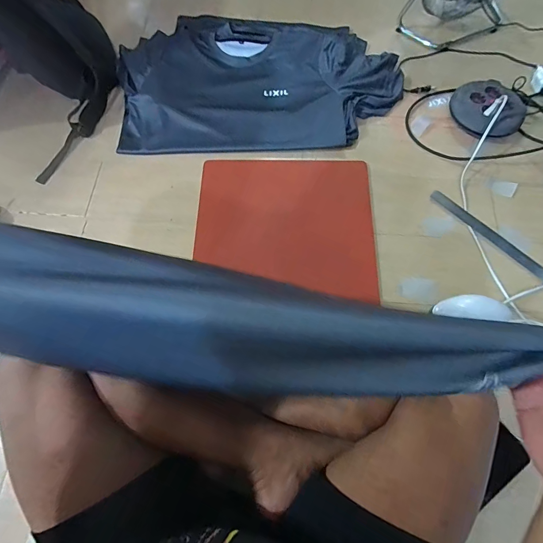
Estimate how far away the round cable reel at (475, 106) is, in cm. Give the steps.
Edge pixels: (449, 108), (527, 108)
True size ≈ 18.6 cm
Apparent size = 527 - 449 = 78 px
Focal length ≈ 330 px
Distance from the camera = focal length · true size / apparent size = 330 · 18.6 / 78 = 78.7 cm
